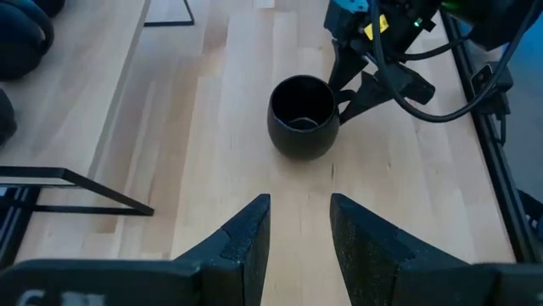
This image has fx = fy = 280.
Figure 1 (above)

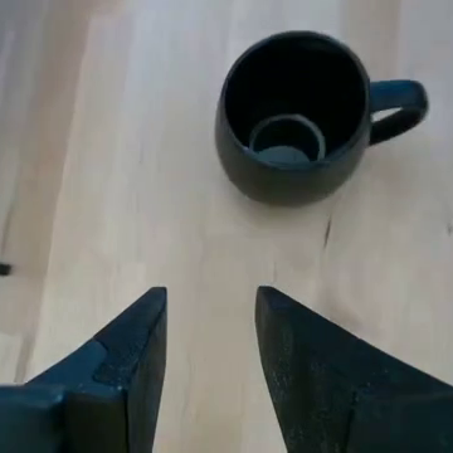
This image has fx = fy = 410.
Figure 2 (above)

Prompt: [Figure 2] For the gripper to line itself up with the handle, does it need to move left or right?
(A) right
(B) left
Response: A

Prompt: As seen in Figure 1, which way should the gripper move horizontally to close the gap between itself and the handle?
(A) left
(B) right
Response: A

